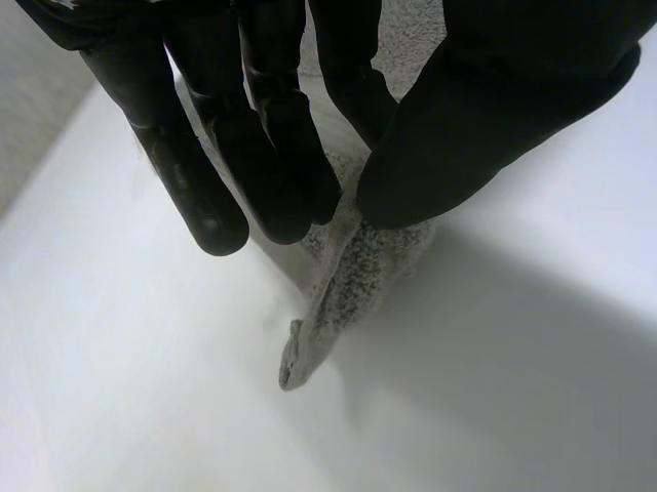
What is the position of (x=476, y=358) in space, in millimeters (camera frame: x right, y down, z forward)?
(58, 43, 158)

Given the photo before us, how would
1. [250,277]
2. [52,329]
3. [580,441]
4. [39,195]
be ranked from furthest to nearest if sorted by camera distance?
[39,195], [52,329], [250,277], [580,441]

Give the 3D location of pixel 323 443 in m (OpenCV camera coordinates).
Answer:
(-0.002, 0.086, 0.178)

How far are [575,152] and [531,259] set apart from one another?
0.164 ft

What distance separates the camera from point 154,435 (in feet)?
0.778

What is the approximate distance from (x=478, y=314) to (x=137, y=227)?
0.968ft

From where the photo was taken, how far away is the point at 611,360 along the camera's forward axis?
13.6cm

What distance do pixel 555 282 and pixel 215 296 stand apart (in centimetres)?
18.5

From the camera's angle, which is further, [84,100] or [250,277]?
[84,100]

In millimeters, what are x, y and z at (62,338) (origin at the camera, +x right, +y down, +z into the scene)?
(-231, 77, 344)

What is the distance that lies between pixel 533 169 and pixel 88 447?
1.024ft

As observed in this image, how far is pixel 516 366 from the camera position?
0.150 m

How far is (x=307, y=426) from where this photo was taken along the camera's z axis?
185 millimetres

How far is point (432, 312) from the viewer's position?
0.565 feet

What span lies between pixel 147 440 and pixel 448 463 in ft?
0.592

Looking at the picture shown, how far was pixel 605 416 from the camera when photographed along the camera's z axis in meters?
0.132

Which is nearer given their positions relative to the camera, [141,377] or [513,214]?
[513,214]

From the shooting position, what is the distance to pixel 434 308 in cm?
17.3

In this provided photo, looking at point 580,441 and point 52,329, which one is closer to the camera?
point 580,441

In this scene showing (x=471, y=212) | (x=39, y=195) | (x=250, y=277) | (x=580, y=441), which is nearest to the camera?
(x=580, y=441)

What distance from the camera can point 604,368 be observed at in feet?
0.448

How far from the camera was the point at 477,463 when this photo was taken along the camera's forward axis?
0.145 m

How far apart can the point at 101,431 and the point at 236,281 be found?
5.51 inches
